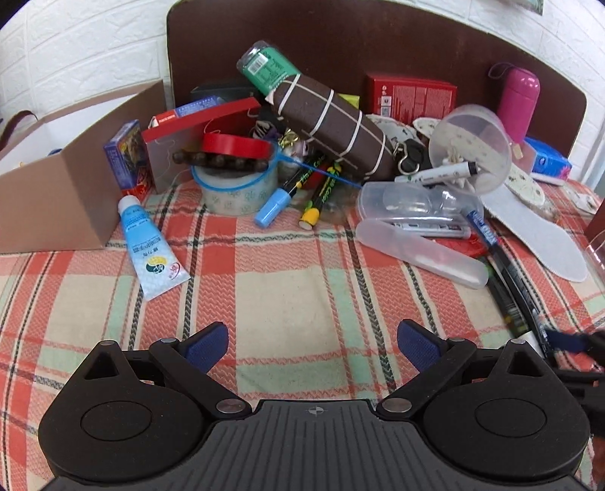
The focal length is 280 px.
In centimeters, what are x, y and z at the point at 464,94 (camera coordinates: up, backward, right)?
(28.1, -38.1, 26.2)

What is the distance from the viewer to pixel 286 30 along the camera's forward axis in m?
0.305

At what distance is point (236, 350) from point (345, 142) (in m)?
0.217

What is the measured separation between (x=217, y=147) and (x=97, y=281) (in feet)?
0.591

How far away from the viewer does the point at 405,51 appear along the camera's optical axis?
0.333 m

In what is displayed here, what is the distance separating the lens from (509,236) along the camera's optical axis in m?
0.307

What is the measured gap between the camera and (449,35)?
0.306 m

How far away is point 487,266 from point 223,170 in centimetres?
29.1

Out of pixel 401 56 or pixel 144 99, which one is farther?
pixel 401 56

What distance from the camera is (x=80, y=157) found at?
0.611ft

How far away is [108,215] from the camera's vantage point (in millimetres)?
249

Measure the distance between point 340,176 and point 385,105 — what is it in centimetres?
16.9

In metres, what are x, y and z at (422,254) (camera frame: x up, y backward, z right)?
(0.002, -0.256, 0.103)

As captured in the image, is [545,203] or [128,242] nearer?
[128,242]

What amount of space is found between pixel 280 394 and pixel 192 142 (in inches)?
10.37

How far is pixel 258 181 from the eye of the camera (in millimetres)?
267

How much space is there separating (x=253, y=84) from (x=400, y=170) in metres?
0.222

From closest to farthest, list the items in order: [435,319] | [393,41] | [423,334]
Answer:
[423,334], [435,319], [393,41]

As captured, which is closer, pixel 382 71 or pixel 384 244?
pixel 384 244

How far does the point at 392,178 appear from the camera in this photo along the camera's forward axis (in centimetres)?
30.6

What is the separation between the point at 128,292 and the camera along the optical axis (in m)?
0.219

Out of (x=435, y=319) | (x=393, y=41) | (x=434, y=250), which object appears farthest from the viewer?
(x=393, y=41)

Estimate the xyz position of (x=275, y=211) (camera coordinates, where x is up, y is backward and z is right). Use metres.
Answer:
(0.045, -0.278, -0.038)
